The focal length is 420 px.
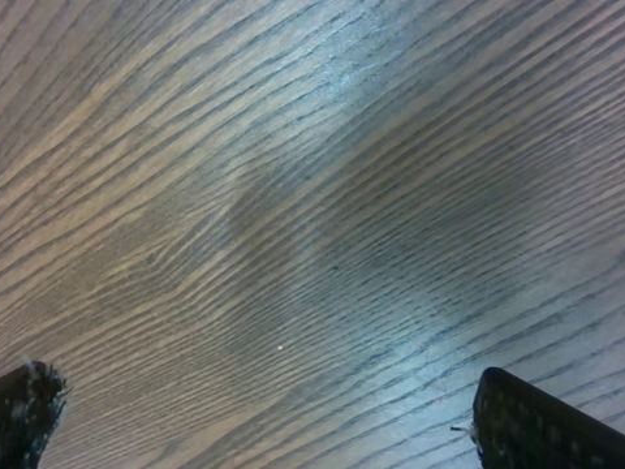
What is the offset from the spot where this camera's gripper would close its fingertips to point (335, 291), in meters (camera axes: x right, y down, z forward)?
(0.019, -0.010, 0.092)

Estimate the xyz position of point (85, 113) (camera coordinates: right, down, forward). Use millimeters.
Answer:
(-102, -54, 179)

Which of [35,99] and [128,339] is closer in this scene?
[35,99]

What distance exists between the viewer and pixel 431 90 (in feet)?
0.521

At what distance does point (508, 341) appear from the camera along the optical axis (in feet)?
0.598

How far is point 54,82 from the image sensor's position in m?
0.177

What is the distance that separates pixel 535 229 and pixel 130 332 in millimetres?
190

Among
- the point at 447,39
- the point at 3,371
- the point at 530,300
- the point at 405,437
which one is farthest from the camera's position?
the point at 3,371

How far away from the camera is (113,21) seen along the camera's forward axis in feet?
0.546

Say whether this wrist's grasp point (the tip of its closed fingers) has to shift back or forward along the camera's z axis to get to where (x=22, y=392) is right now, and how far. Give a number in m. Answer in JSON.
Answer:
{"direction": "back", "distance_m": 0.020}

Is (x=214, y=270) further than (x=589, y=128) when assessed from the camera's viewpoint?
Yes

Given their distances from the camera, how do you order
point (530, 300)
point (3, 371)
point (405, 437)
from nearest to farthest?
point (530, 300) → point (405, 437) → point (3, 371)

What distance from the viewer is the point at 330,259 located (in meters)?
0.183

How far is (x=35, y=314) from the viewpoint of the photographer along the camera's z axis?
21.5 cm

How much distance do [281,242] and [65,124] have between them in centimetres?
11.3

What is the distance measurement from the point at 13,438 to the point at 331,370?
0.144 metres

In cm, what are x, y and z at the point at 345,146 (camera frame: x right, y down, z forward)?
(1.3, -3.5, 16.9)

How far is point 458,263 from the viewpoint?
17.6 centimetres

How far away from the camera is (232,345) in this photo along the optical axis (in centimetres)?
20.2

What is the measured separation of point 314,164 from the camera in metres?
0.172

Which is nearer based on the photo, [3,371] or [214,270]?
[214,270]

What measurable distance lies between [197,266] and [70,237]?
0.221 feet

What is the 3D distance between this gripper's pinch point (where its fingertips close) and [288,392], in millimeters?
119

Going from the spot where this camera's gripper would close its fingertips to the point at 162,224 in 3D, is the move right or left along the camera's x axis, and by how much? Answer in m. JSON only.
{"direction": "left", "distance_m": 0.060}

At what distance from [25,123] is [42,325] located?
108mm

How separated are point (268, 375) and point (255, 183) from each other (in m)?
0.094

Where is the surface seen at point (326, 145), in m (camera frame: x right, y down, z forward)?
(0.005, -0.036, 0.170)
